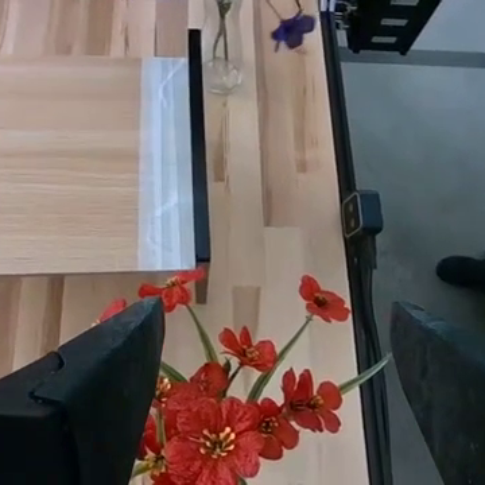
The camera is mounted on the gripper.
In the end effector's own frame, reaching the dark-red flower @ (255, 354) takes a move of 0.5 cm left, 7.7 cm down and 10.1 cm forward.
